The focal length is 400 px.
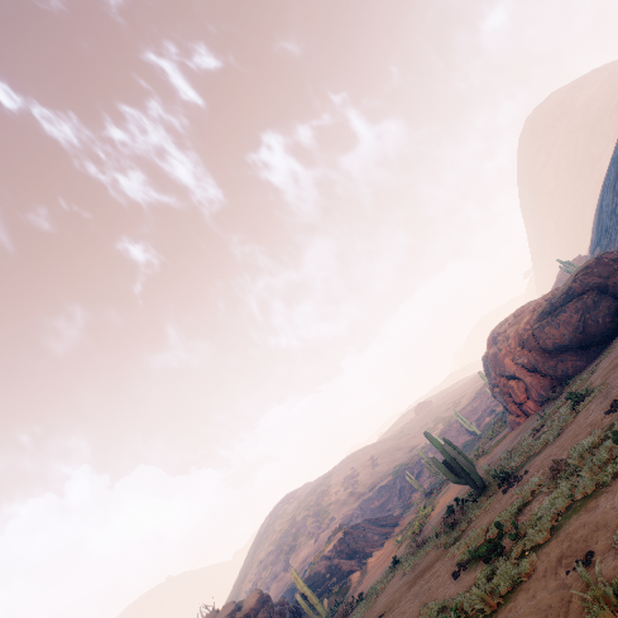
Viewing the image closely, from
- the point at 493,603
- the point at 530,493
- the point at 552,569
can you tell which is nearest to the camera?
the point at 552,569

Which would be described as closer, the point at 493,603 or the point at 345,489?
the point at 493,603

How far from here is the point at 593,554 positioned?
474cm

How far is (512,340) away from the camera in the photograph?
21920 millimetres

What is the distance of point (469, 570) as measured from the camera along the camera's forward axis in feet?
27.5

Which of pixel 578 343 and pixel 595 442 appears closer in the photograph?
pixel 595 442

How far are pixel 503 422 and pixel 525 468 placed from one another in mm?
22179

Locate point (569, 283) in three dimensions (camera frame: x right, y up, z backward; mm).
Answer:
(12864, 1182, -19027)

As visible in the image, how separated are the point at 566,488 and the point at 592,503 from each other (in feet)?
3.93

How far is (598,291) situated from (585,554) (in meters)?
16.8

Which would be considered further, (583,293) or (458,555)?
(583,293)

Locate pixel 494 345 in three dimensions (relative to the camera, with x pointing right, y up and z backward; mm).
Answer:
(11572, -2340, -23990)

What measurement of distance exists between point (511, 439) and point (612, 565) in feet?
58.9

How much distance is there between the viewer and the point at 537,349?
2011cm

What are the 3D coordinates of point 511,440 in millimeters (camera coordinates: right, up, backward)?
(10480, -6814, -19547)

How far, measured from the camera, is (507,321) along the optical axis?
23.6 meters

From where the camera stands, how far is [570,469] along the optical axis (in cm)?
780

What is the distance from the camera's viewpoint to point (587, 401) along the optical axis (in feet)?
38.6

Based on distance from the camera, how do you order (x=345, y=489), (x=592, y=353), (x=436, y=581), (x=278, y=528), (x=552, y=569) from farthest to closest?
(x=278, y=528), (x=345, y=489), (x=592, y=353), (x=436, y=581), (x=552, y=569)

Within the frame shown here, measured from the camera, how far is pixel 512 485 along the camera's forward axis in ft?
36.0

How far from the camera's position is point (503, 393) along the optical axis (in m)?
22.9

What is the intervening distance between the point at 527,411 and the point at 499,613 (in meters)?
18.3

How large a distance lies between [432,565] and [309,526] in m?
61.9
